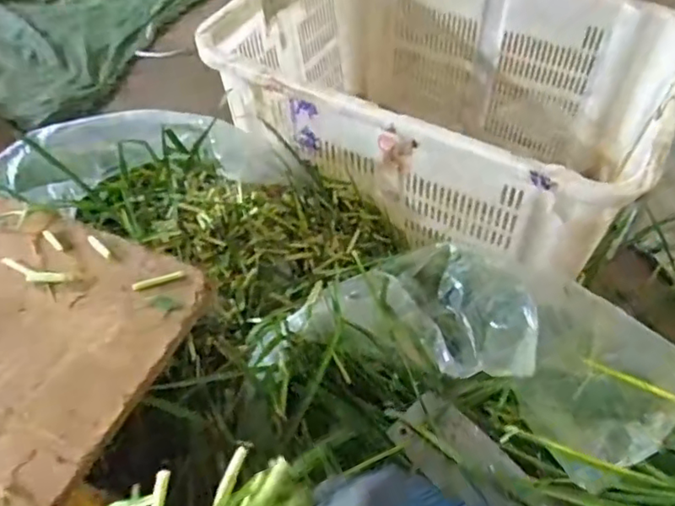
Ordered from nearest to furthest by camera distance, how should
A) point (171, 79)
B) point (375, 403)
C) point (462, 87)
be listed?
point (375, 403)
point (462, 87)
point (171, 79)

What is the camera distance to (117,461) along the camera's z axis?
0.638 meters

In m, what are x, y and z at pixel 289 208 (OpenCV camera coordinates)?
(-0.066, -0.063, 0.839)

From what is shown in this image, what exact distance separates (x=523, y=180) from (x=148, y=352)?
0.465 metres

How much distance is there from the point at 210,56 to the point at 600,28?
0.616m

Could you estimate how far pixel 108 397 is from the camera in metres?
0.455

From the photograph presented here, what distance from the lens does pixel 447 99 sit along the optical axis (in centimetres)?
117.9

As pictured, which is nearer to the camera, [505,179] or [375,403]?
[375,403]

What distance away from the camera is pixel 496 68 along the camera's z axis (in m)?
1.084

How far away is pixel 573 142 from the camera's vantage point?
1.097 metres

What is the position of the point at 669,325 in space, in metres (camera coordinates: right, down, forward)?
(0.568, 0.124, 0.958)

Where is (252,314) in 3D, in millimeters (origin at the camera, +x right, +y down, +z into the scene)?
(-101, 75, 721)

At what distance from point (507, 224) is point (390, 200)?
201mm

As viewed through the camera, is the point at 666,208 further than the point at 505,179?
Yes

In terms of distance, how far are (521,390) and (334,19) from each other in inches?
33.80

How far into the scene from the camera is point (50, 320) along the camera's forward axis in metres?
0.498

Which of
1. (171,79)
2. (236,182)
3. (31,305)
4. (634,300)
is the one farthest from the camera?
(171,79)

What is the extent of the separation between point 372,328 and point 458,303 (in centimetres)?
10.5

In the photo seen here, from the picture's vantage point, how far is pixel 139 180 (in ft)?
2.779

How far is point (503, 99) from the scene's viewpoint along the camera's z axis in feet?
3.672

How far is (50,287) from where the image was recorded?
20.27 inches

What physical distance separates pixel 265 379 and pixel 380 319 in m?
0.141

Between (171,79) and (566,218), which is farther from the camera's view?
(171,79)
